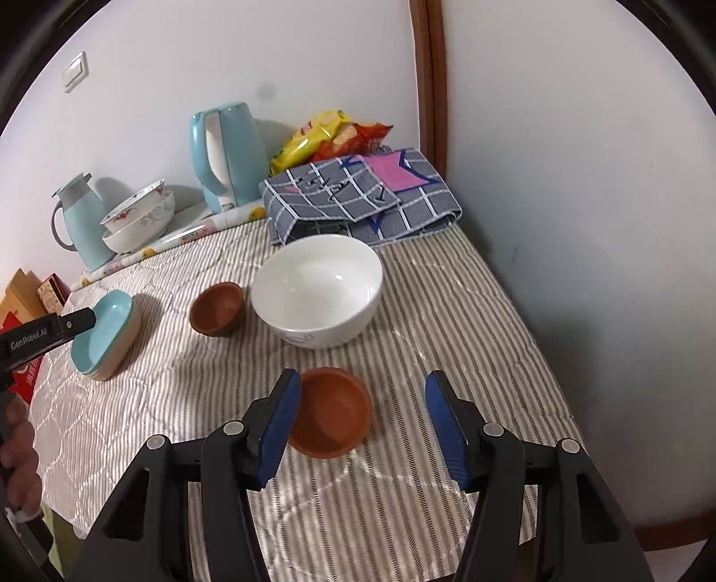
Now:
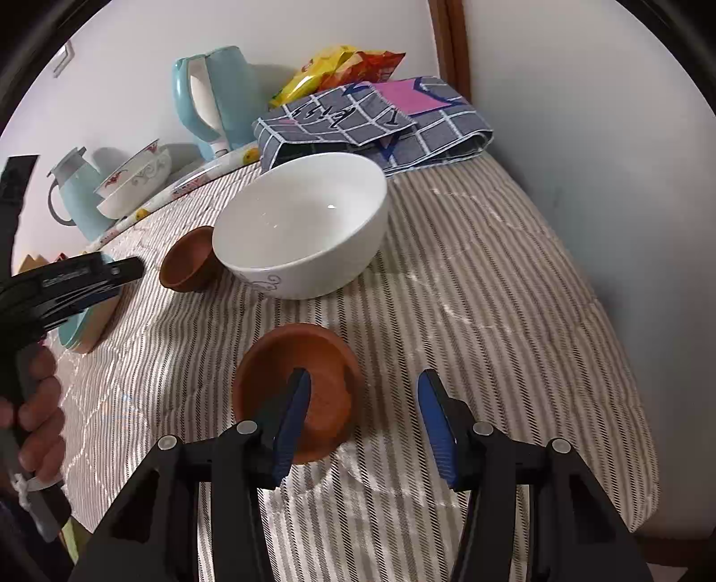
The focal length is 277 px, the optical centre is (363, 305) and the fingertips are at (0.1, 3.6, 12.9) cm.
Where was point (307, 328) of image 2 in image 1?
[326, 370]
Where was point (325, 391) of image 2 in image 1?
[342, 412]
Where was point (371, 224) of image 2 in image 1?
[374, 300]
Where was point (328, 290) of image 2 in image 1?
[339, 343]
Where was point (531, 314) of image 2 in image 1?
[481, 357]
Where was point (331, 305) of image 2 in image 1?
[340, 353]
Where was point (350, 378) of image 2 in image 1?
[360, 404]
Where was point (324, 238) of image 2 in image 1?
[339, 308]
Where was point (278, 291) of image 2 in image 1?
[305, 344]
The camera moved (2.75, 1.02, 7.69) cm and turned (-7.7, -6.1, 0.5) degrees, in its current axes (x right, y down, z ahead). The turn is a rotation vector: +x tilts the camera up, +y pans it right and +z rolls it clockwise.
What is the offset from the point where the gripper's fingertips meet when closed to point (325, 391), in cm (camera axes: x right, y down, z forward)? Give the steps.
Match in image 1: (342, 412)
Lens distortion: small
Corrected for the turn = (342, 412) rotated by (7.7, 6.1, -0.5) degrees = (373, 371)
Shift in x = 373 - 325 = 48 px
Pixels from centre = 373 - 363 = 10 px
Depth = (focal length · move right - pixels from centre · move ahead) / shift = (277 · 2.75 - 10 · 7.69) / 48 = (761.75 - 76.9) / 48 = 684.85 / 48 = 14.3 cm
Right of the camera ≈ -2.1 cm
Down from the camera ≈ 4.6 cm
From the fingertips = (right, down, depth) - fingertips = (-2.1, 4.6, 14.3) - (0.1, 3.6, 12.9) = (-2.2, 1.0, 1.4) cm
Would the fingertips close on that exact spot? maybe
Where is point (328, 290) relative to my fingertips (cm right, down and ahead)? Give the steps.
Match in image 1: (339, 343)
Lens distortion: small
Corrected for the turn = (339, 343) rotated by (7.7, 6.1, -0.5) degrees = (369, 306)
Shift in x = 369 - 328 = 41 px
Pixels from centre = 369 - 363 = 6 px
Depth = (focal length · move right - pixels from centre · move ahead) / shift = (277 · 2.75 - 6 · 7.69) / 41 = (761.75 - 46.14) / 41 = 715.61 / 41 = 17.5 cm
Right of the camera = (x - centre x) · depth / focal length = (328 - 363) · 17.5 / 277 = -2.2 cm
Down from the camera = (y - centre y) · depth / focal length = (290 - 305) · 17.5 / 277 = -0.9 cm
From the fingertips = (right, down, depth) - fingertips = (-2.2, -0.9, 17.5) - (0.1, 3.6, 12.9) = (-2.3, -4.5, 4.6) cm
Would the fingertips close on that exact spot? no
